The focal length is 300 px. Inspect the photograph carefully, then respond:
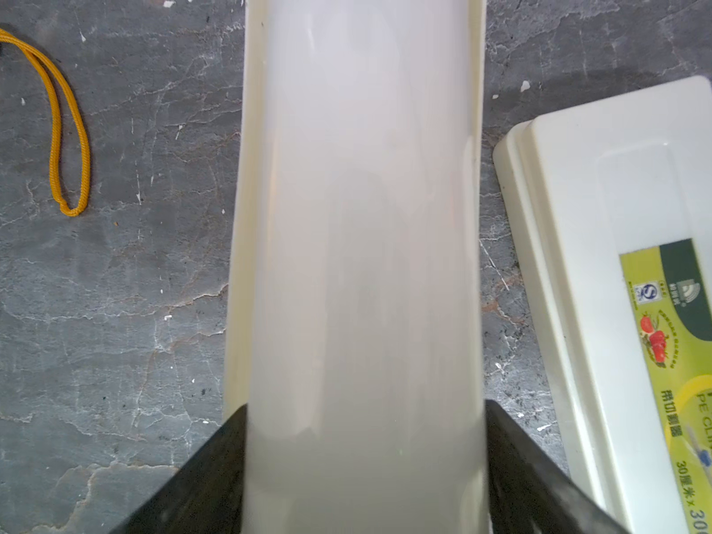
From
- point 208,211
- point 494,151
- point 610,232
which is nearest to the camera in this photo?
point 610,232

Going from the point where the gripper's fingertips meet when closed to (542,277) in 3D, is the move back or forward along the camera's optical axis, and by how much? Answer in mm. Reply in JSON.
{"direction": "forward", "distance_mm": 33}

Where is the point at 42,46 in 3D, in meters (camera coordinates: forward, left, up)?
(0.189, 0.197, 0.129)

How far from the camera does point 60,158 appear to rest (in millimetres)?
187

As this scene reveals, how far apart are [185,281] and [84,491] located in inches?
4.98

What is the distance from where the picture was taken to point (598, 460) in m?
0.125

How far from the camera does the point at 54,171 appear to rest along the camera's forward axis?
182 millimetres

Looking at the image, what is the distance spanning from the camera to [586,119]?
0.390 feet

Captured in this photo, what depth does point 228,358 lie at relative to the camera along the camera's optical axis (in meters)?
0.168

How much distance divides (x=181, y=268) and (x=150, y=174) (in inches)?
2.22

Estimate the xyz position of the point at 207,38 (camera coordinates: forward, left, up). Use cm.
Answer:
(17.7, 8.9, 12.8)

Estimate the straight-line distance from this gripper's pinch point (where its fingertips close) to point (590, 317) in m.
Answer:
0.098

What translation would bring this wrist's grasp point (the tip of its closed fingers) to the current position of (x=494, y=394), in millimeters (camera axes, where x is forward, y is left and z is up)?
(58, -68, -15)

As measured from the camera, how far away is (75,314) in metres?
0.184

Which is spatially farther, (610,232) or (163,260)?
(163,260)

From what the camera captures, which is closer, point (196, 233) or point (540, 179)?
point (540, 179)

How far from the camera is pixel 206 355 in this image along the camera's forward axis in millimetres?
174

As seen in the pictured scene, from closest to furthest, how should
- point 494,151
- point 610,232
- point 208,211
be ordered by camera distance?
point 610,232 → point 494,151 → point 208,211

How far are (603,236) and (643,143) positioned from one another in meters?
0.040

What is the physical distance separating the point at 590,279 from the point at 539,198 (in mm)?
37

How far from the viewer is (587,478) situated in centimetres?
13.4

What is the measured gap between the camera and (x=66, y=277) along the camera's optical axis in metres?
0.185

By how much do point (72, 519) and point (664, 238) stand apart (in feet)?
1.077

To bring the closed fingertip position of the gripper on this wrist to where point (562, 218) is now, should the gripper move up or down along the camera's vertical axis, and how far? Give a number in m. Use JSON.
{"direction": "up", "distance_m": 0.066}

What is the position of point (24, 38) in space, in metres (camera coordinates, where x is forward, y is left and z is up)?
(0.191, 0.209, 0.136)

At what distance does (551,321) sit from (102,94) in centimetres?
27.6

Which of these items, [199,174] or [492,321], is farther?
[199,174]
